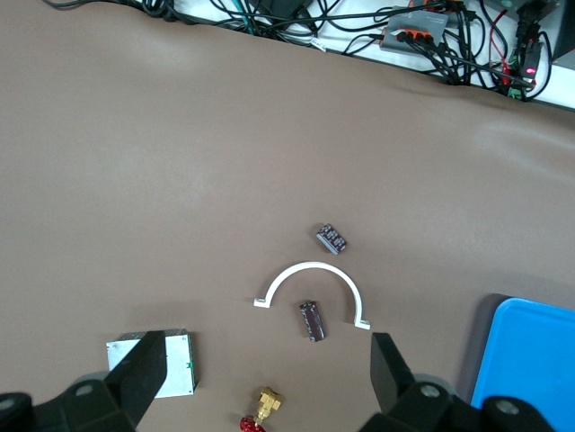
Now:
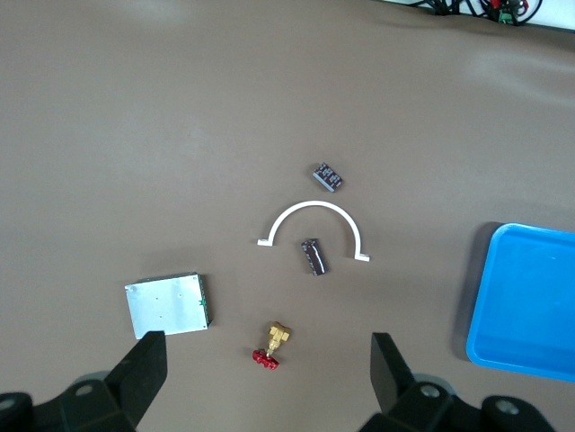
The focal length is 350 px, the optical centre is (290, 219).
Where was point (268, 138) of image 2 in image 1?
[272, 194]
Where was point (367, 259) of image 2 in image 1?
[368, 327]
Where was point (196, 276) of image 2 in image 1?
[185, 336]
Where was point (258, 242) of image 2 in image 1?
[254, 302]
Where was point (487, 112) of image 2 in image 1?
[494, 183]
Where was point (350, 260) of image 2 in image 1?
[350, 326]
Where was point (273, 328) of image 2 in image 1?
[264, 395]
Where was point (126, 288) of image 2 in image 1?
[107, 345]
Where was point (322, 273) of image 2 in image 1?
[319, 338]
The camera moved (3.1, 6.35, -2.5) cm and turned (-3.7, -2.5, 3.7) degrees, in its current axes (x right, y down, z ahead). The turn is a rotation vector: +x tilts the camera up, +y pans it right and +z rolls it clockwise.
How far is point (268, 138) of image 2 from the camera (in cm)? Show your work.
Same point in image 1: (272, 194)
Lens distortion: small
Without the rotation = (272, 194) rotated by (3.7, 2.5, -3.7) degrees = (285, 172)
Parallax in y = 172 - 138 = 34 px
Pixels from centre = 172 - 219 = -47 px
Depth = (focal length * move down - pixels from centre * move ahead) / parallax = (350 * 6.35 - (-47) * (-2.5)) / 34 = (2222.5 - 117.5) / 34 = 2105 / 34 = 61.9 cm
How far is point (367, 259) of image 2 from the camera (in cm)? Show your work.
Same point in image 1: (368, 327)
Lens distortion: small
Without the rotation = (368, 327) rotated by (3.7, 2.5, -3.7) degrees = (389, 298)
Parallax in y = 298 - 259 = 39 px
Pixels from centre = 298 - 219 = 79 px
Depth = (focal length * move down - pixels from centre * move ahead) / parallax = (350 * 6.35 - 79 * (-2.5)) / 39 = (2222.5 - (-197.5)) / 39 = 2420 / 39 = 62.1 cm
